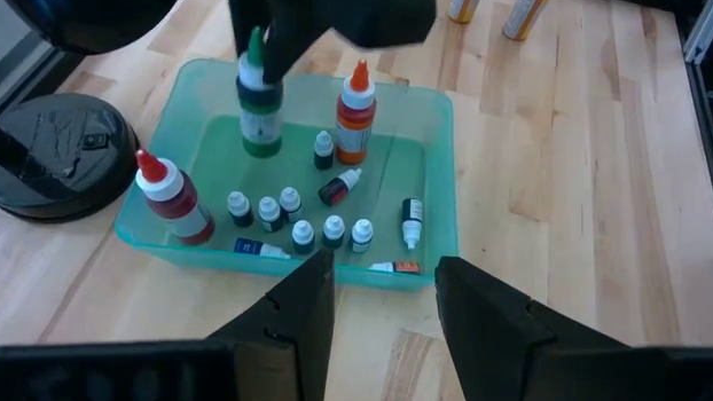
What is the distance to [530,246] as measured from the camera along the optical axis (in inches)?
14.23

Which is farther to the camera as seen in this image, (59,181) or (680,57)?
(680,57)

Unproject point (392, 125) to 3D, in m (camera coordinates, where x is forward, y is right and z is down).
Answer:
(0.396, 0.038, -0.080)

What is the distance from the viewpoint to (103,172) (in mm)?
326

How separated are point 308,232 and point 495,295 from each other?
0.792 feet

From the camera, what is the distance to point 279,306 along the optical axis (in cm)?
7.0

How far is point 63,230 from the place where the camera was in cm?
32.4

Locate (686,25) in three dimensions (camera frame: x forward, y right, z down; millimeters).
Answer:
(546, 486, -258)

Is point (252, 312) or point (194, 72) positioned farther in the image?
point (194, 72)

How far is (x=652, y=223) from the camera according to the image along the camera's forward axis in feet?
1.267

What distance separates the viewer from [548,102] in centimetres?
45.2

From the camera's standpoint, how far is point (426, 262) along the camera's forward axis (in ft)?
1.116

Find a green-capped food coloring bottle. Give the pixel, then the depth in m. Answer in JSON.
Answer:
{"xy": [259, 108], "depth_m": 0.273}

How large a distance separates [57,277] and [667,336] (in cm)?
53.7

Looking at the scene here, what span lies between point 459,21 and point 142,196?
17.48 inches

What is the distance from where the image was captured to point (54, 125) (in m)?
0.342

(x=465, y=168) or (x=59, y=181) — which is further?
(x=465, y=168)

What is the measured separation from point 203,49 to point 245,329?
45.7cm
